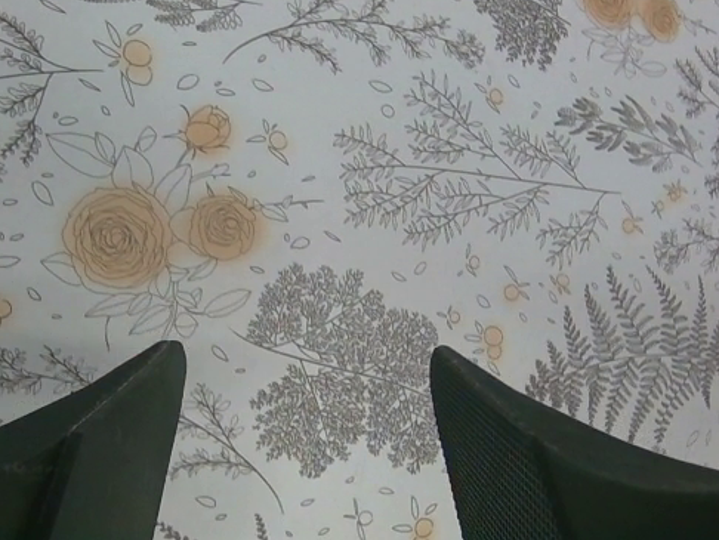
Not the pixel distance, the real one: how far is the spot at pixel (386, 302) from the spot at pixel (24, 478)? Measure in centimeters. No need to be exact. roughly 20 cm
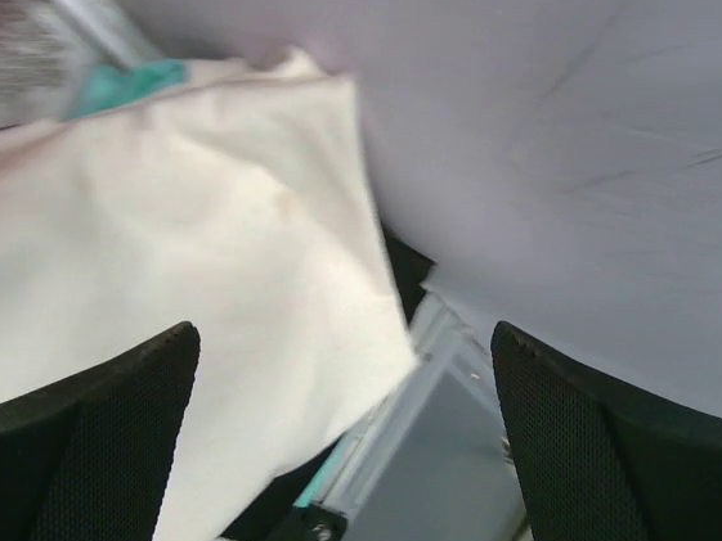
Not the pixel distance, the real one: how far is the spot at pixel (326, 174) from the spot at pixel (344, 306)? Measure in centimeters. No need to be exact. roughly 8 cm
